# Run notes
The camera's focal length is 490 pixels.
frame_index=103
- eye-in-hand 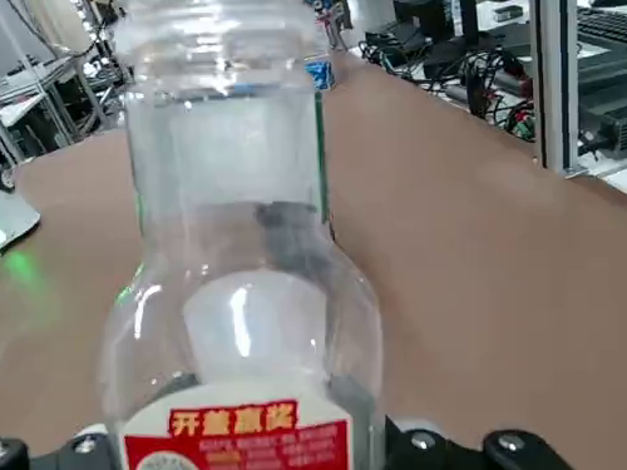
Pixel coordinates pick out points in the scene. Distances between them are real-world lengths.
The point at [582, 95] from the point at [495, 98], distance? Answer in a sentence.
The distance separating the point at [582, 95] and the point at [495, 98] is roughly 22 centimeters.

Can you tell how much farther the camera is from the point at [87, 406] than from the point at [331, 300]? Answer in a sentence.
Behind the point at [331, 300], at a greater camera distance, sits the point at [87, 406], by 45 centimeters.

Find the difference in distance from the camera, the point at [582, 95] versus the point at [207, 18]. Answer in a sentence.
From the camera, the point at [582, 95] is more distant than the point at [207, 18] by 67 centimeters.

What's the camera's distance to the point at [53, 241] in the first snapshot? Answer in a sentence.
Relative to the camera, the point at [53, 241] in the first snapshot sits at a depth of 98 centimeters.

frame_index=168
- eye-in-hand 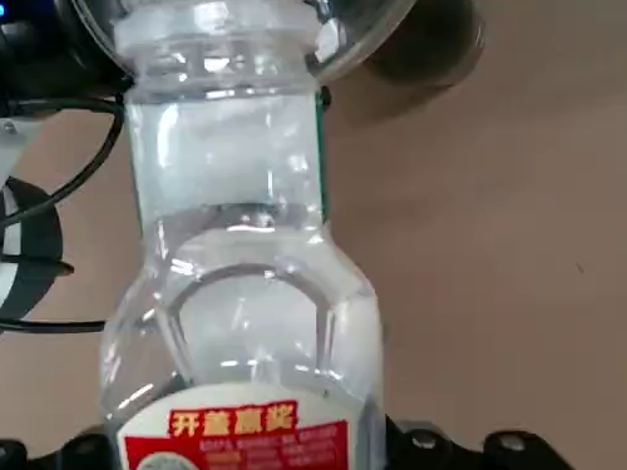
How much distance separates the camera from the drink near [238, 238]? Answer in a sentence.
The camera is separated from the drink near [238, 238] by 11 centimeters.

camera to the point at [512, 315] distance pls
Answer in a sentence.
Seen from the camera, the point at [512, 315] lies at a depth of 50 centimeters.

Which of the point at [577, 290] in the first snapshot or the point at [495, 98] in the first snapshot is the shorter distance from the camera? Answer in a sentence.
Of the point at [577, 290] in the first snapshot and the point at [495, 98] in the first snapshot, the camera is closer to the point at [577, 290] in the first snapshot.

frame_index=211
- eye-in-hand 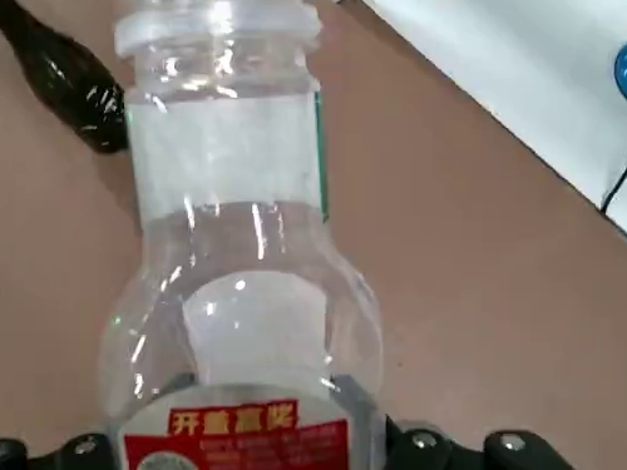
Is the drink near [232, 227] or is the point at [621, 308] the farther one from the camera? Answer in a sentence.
Of the drink near [232, 227] and the point at [621, 308], the more remote from the camera is the point at [621, 308].

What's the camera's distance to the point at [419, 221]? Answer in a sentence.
From the lens, the point at [419, 221] is about 60 centimeters away.

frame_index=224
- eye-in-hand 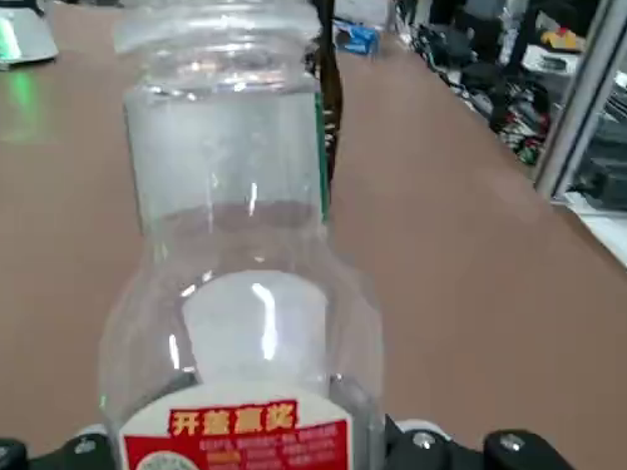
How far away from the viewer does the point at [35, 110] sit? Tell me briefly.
The point at [35, 110] sits 82 centimeters from the camera.

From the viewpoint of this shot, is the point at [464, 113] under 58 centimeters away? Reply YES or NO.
NO.

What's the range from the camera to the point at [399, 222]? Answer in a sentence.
The point at [399, 222] has a depth from the camera of 66 centimeters.

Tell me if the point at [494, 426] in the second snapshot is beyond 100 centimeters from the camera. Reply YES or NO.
NO.

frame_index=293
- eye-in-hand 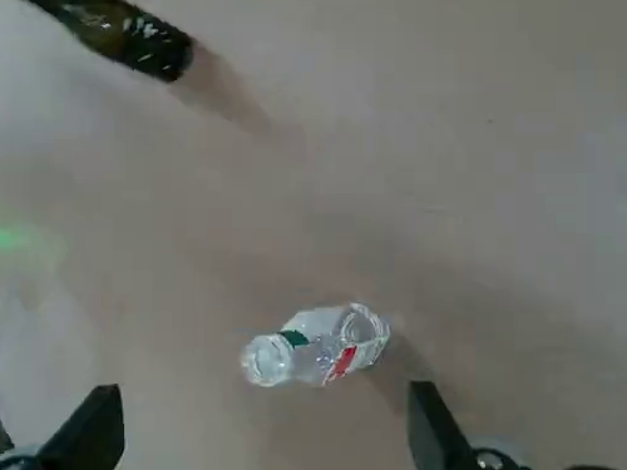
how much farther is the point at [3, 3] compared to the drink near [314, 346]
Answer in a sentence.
The depth gap between the drink near [314, 346] and the farther point at [3, 3] is 67 centimeters.

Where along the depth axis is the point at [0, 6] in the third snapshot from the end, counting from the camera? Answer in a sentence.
The point at [0, 6] in the third snapshot from the end appears at a camera distance of 43 centimeters.

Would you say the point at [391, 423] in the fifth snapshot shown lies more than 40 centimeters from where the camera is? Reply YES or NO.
YES.

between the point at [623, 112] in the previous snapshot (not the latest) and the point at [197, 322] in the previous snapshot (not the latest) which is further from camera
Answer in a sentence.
From the camera's viewpoint, the farther of the point at [623, 112] in the previous snapshot (not the latest) and the point at [197, 322] in the previous snapshot (not the latest) is the point at [623, 112] in the previous snapshot (not the latest).

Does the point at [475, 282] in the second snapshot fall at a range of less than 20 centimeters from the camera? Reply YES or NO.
NO.

